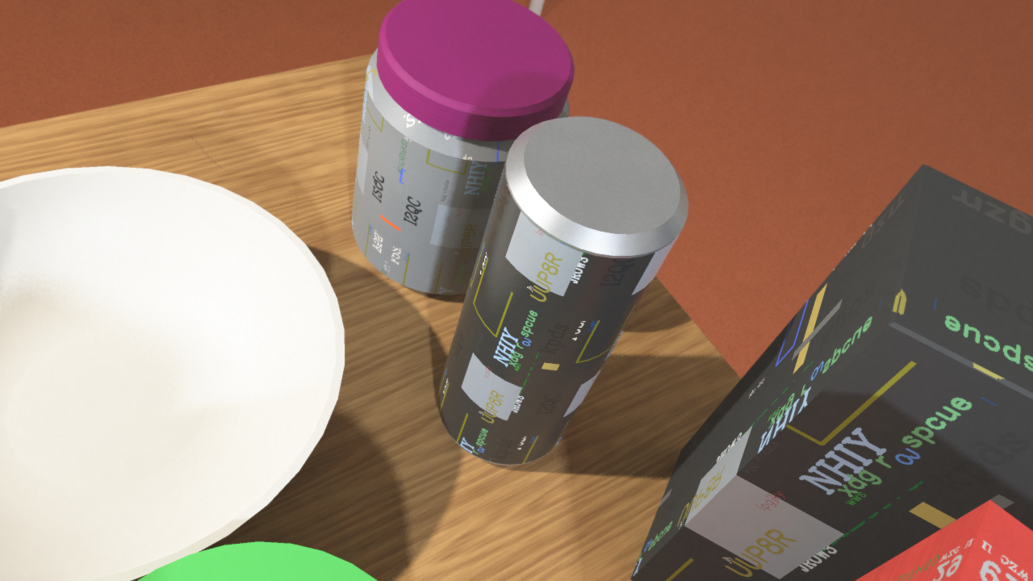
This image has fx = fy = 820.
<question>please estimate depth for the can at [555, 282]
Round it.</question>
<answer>About 22 centimeters.</answer>
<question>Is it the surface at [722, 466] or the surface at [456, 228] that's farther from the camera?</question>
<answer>The surface at [456, 228].</answer>
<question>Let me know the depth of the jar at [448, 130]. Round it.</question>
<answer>About 28 centimeters.</answer>
